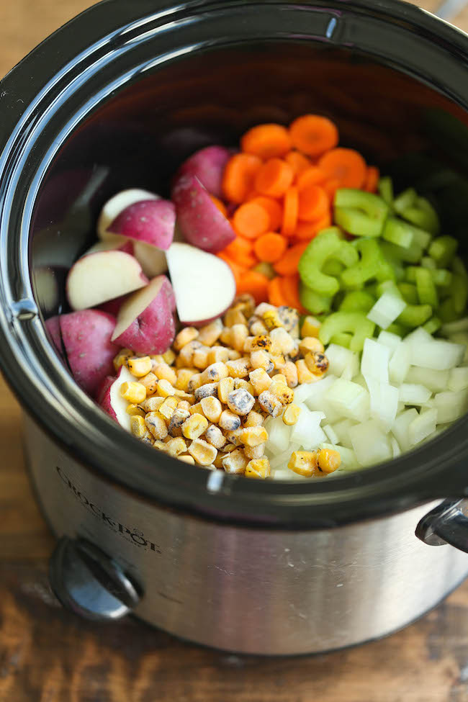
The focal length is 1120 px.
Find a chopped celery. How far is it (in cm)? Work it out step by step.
Pixel: (360, 212)
Opposite edges: (335, 197), (383, 225)
Size in the image = sqrt((383 - 335)^2 + (225 - 197)^2) = 56 px
True size: about 2.9 cm
Distance = focal length * true size / size in the image = 1120 * 2.9 / 56 = 58.0 cm
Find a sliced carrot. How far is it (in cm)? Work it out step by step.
Pixel: (290, 212)
Opposite edges: (288, 235), (292, 186)
Size in the image = sqrt((292 - 288)^2 + (235 - 186)^2) = 49 px
True size: about 2.6 cm
Distance = focal length * true size / size in the image = 1120 * 2.6 / 49 = 59.4 cm
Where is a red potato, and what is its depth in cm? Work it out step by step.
Pixel: (88, 346)
Opposite edges: (84, 309), (93, 395)
Size in the image = sqrt((93 - 84)^2 + (395 - 309)^2) = 86 px
True size: about 4.2 cm
Distance = focal length * true size / size in the image = 1120 * 4.2 / 86 = 54.7 cm
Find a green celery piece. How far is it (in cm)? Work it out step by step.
Pixel: (349, 326)
Opposite edges: (320, 327), (374, 329)
Size in the image = sqrt((374 - 320)^2 + (329 - 327)^2) = 54 px
True size: about 2.7 cm
Distance = focal length * true size / size in the image = 1120 * 2.7 / 54 = 56.0 cm
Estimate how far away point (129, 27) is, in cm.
51.0
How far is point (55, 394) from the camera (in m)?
0.44
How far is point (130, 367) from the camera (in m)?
0.53
